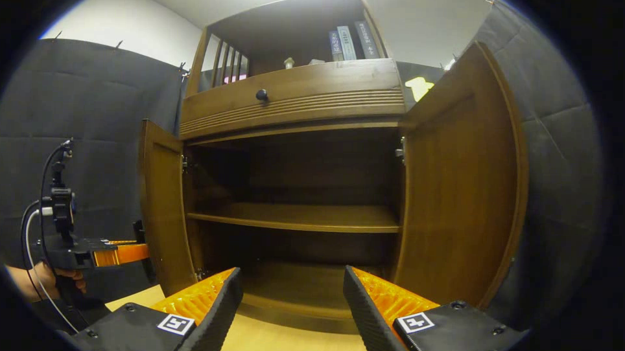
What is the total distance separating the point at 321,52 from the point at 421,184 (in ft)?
2.550

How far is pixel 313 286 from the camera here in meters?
0.598

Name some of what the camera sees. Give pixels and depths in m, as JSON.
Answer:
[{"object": "small pale figurine", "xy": [288, 63], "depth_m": 0.663}]

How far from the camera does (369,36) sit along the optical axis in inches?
18.91

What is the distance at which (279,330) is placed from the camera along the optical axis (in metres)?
0.451

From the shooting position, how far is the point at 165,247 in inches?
13.32

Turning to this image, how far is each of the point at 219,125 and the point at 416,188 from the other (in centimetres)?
44.0

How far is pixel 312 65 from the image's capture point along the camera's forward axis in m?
0.401

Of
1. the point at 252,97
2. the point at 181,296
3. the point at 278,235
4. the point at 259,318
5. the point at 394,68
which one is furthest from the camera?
the point at 278,235

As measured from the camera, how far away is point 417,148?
28.1 cm

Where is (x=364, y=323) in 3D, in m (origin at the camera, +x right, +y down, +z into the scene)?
(0.031, 0.090, 0.083)

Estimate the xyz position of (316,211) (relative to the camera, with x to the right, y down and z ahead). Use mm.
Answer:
(11, 112, 564)

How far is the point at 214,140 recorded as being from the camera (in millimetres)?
462

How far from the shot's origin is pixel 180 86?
1055mm

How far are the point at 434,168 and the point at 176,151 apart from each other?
0.542 metres

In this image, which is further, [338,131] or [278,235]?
[278,235]

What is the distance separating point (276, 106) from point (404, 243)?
15.70 inches

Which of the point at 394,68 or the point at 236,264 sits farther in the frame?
the point at 236,264
